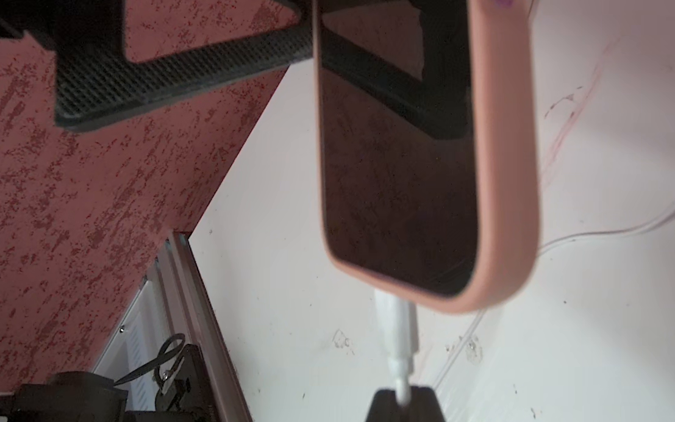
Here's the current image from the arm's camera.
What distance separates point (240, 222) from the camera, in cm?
50.7 cm
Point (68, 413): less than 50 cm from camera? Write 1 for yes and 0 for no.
1
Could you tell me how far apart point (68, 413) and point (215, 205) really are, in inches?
11.5 in
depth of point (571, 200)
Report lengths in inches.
8.5 in
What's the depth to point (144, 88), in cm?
11.7 cm
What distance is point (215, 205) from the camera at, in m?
0.580 m
